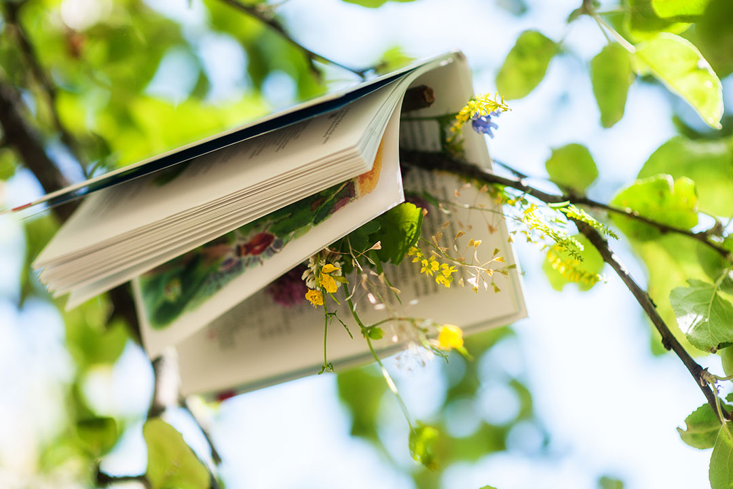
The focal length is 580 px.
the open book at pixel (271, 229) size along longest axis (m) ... 0.227
